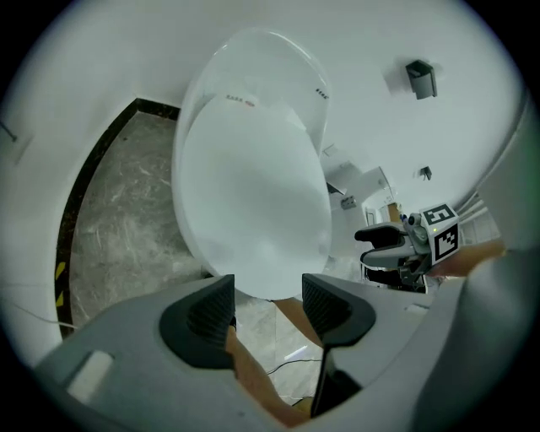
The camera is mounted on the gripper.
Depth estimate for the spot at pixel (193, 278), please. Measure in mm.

456 millimetres, roughly.

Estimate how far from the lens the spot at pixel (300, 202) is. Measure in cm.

Maybe 28.7 centimetres.

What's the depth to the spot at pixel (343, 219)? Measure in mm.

I'd say 929 millimetres.

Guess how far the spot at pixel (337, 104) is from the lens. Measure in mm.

Estimated at 503 millimetres.

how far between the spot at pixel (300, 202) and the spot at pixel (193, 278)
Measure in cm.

Looks like 51.9 centimetres.

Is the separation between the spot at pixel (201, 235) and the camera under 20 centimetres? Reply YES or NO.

YES

